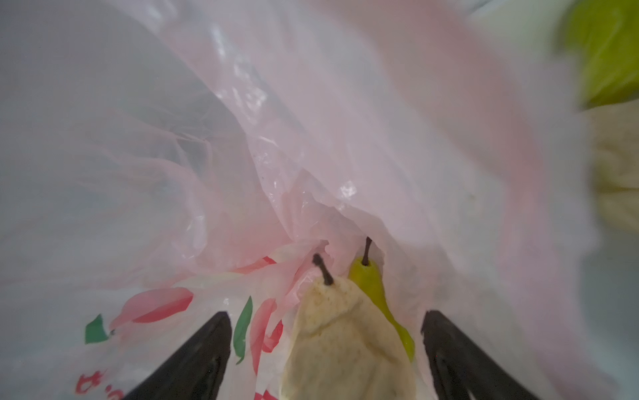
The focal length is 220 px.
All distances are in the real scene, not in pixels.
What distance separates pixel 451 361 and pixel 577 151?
7.81 inches

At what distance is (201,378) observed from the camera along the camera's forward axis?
77mm

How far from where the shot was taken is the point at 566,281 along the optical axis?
153 millimetres

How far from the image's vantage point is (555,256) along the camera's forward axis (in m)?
0.159

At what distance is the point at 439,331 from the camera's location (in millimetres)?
83

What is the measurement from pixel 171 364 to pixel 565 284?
230 mm

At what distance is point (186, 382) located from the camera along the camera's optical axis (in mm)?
67

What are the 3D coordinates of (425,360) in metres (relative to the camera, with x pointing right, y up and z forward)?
(0.066, -0.096, 0.142)

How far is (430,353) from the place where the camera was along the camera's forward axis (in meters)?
0.089

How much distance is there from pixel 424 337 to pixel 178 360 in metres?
0.092

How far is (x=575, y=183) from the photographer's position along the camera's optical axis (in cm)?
16.6

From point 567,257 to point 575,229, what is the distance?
2.0cm

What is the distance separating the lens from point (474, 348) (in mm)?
71

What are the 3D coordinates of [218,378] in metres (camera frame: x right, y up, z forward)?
(-0.040, -0.065, 0.086)
